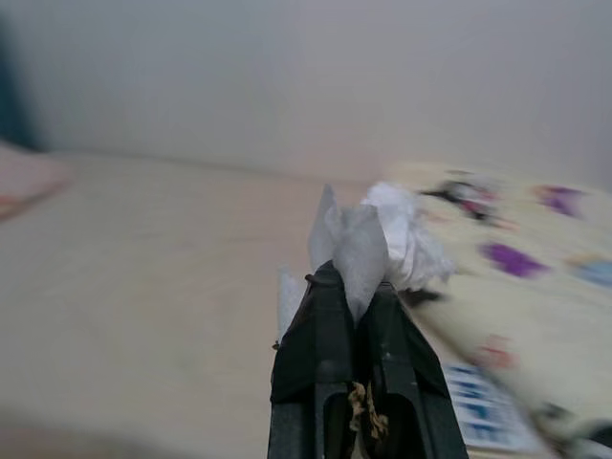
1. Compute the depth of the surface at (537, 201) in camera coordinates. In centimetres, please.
100.4 centimetres
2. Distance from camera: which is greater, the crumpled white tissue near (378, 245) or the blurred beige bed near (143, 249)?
The blurred beige bed
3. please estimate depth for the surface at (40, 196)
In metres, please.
1.039 metres
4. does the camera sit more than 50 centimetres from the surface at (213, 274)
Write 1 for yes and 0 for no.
1
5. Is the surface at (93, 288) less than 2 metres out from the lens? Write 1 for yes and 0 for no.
1
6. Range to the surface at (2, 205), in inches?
37.5 inches
